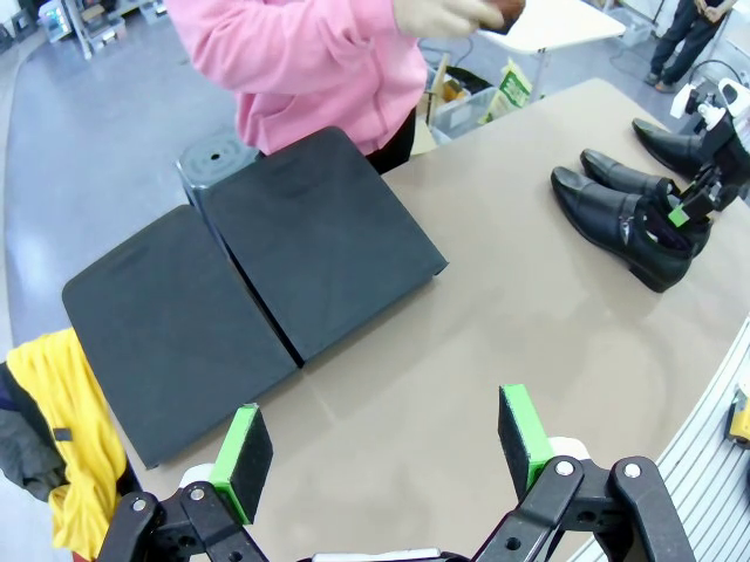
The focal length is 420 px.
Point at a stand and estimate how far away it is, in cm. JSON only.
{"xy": [318, 234], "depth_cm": 51.1}
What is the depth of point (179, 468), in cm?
45.3
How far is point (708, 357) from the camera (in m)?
0.517
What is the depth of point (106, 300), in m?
0.442
